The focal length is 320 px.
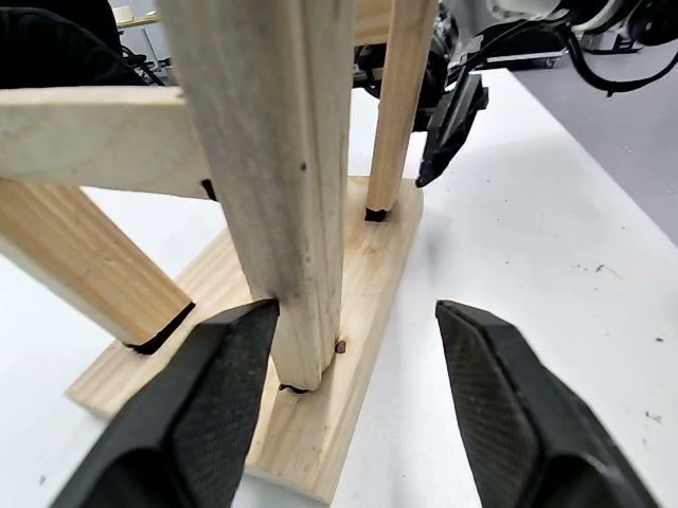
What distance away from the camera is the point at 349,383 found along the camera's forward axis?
0.15 meters

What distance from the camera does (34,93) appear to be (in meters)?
0.08

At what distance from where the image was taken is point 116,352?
7.21 inches

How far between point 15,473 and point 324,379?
0.547 feet

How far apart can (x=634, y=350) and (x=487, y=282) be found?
0.08 metres

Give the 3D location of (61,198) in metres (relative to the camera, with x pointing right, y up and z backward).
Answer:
(-0.112, 0.031, -0.125)

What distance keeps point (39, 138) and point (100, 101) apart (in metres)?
0.03

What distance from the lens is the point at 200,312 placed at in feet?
0.63

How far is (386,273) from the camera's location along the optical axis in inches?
8.11

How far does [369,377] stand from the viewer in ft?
0.57

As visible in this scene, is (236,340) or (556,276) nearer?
(236,340)

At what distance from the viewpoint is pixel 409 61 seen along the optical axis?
0.18m

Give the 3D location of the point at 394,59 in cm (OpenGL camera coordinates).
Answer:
(2.5, 12.1, -17.8)

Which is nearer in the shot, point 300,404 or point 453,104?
point 300,404

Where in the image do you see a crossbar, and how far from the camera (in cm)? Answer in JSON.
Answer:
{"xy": [96, 139], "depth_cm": 8.2}

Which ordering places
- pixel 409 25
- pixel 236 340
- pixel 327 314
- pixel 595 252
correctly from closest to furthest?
pixel 236 340 → pixel 327 314 → pixel 409 25 → pixel 595 252

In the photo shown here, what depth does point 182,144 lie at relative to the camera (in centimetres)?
7.6

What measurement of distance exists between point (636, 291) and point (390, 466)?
185 mm
